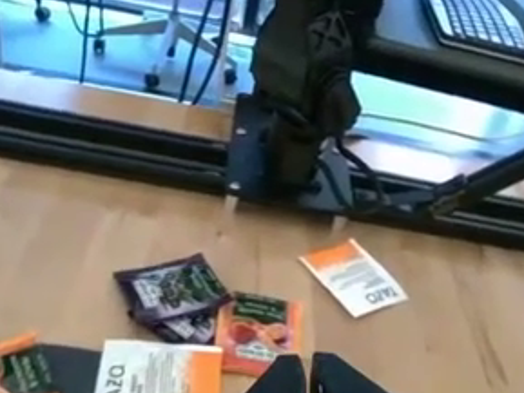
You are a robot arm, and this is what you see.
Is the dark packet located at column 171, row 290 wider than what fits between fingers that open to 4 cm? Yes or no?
yes

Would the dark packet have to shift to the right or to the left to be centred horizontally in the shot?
right

